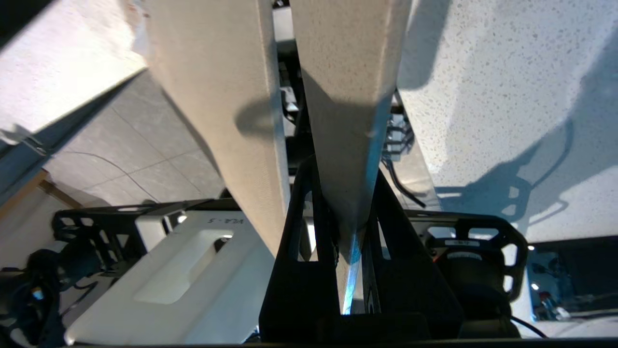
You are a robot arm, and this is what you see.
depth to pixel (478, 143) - 377 mm.
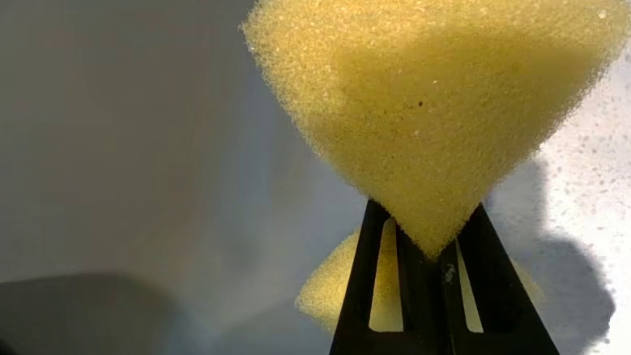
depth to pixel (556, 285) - 354 mm.
